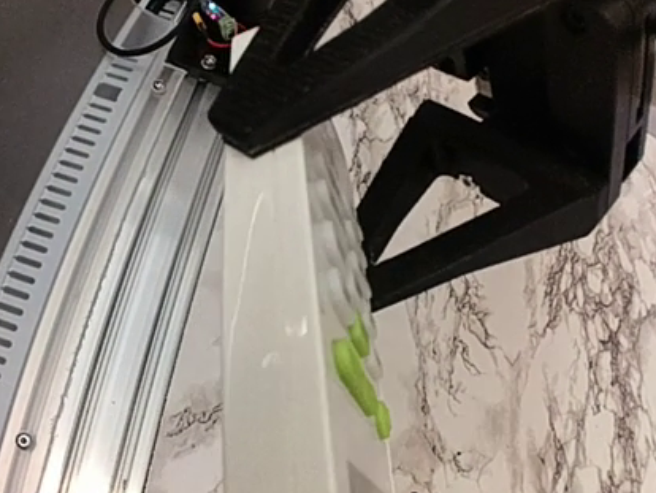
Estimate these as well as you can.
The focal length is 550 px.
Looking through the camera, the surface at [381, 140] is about 47 centimetres away.
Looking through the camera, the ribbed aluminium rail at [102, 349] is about 31 centimetres away.
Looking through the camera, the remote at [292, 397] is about 7 centimetres away.
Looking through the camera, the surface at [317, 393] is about 7 centimetres away.
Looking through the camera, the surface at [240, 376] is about 7 centimetres away.
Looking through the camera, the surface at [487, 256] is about 14 centimetres away.
